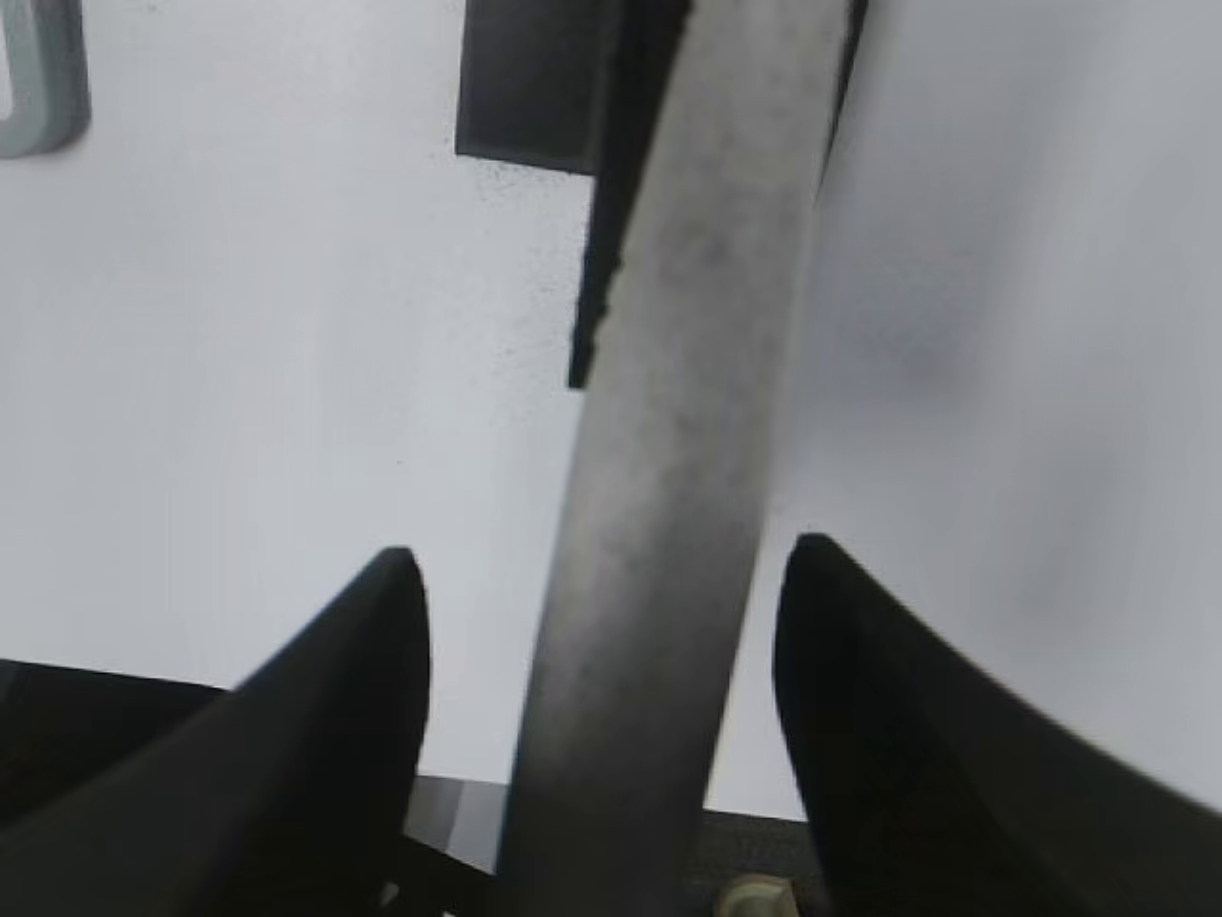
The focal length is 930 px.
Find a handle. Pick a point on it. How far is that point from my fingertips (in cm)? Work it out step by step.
Where the fingertips would meet: pixel (606, 620), depth ≈ 12.1 cm
Handle: pixel (669, 480), depth ≈ 7.4 cm
Ahead = object depth − fingertip depth = 7.4 − 12.1 = -4.7 cm
Right of the fingertips ≈ 0.5 cm
Down from the fingertips ≈ -2.1 cm
Straight-line distance = √(ahead² + right² + down²) = √((-4.7)² + 0.5² + (-2.1)²) = 5.2 cm
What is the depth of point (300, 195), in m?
0.207
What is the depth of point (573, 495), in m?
0.080
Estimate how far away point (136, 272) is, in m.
0.215
